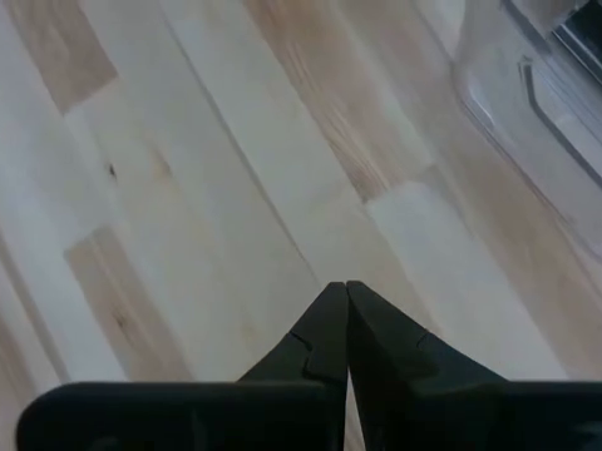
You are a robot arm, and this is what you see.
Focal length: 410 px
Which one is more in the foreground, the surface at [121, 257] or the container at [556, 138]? container at [556, 138]
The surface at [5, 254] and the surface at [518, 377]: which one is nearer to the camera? surface at [518, 377]
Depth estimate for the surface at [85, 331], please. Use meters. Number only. 0.254
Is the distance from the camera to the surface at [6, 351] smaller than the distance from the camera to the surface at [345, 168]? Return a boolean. False
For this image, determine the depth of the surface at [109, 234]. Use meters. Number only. 0.251
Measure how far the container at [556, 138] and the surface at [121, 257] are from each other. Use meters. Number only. 0.253
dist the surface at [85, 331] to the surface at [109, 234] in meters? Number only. 0.063
